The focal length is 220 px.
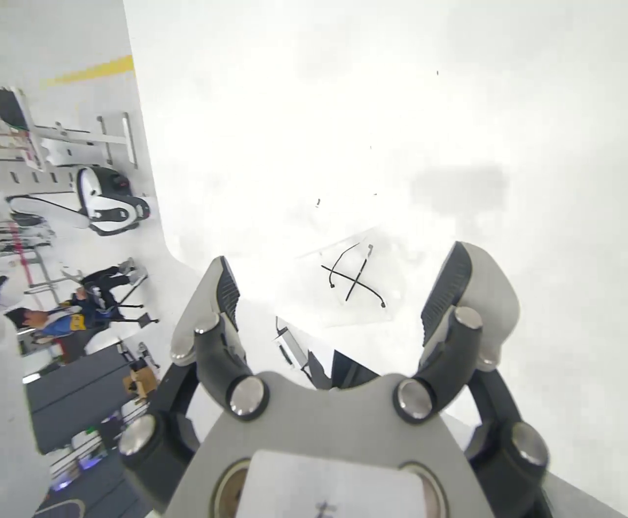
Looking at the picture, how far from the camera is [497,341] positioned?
0.237 ft

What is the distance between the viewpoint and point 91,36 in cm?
196.6

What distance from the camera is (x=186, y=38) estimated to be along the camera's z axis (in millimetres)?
339

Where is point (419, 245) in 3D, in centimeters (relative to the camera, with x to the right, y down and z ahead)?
(8.8, 0.3, 22.2)

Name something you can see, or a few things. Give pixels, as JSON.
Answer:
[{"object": "clear sheet", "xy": [343, 314]}]

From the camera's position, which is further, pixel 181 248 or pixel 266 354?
pixel 266 354

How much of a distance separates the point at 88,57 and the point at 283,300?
343.8cm

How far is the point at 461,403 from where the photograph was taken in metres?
0.238

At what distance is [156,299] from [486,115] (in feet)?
11.828

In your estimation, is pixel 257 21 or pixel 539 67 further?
pixel 257 21

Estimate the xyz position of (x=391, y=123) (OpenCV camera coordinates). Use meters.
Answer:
(0.056, -0.114, 0.209)

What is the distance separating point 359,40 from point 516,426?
0.936 ft

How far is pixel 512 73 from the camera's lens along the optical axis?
158 mm

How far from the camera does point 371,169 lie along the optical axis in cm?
23.1

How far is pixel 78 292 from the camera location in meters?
2.417

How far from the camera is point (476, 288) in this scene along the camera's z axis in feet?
0.252

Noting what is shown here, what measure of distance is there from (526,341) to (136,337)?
5.060 meters

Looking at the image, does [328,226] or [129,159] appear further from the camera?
[129,159]
